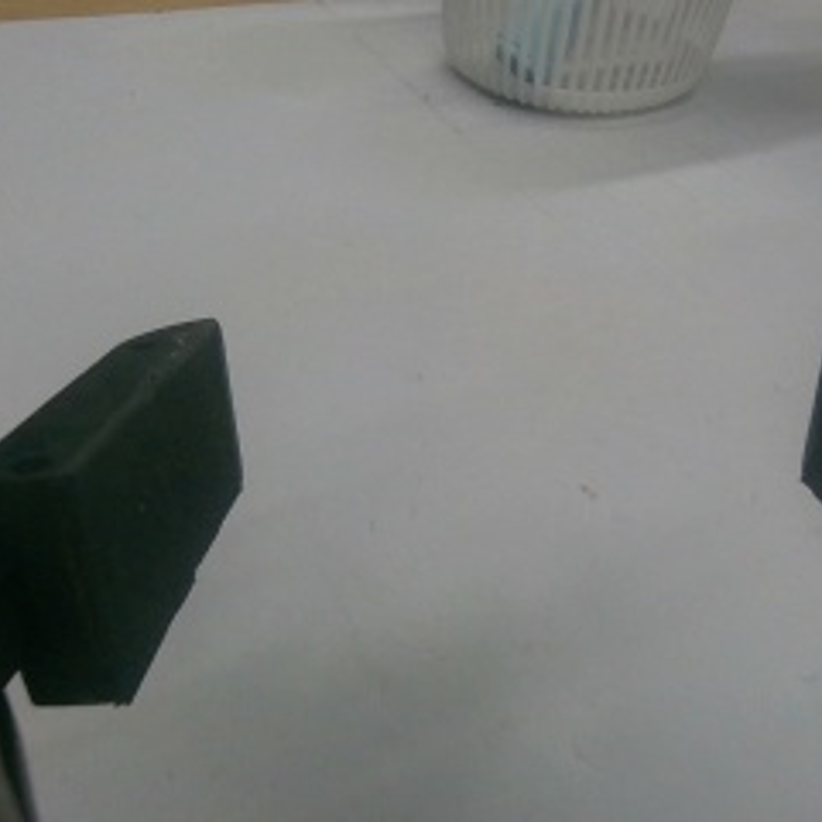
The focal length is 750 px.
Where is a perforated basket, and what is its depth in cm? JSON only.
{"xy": [570, 56], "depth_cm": 29.8}
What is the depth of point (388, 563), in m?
0.161
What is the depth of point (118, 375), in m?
0.084
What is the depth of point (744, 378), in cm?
21.6
